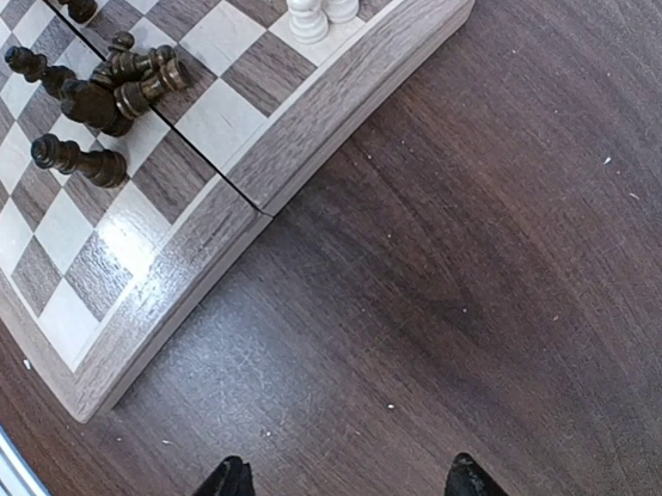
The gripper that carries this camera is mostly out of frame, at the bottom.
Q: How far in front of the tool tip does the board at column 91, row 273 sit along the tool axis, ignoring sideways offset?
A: Estimated 8.2 cm.
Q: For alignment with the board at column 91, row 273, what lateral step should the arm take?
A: 11.5 cm to the left or so.
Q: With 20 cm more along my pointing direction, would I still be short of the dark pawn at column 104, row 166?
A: No
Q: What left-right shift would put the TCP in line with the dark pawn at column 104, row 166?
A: Just about 10.0 cm to the left.
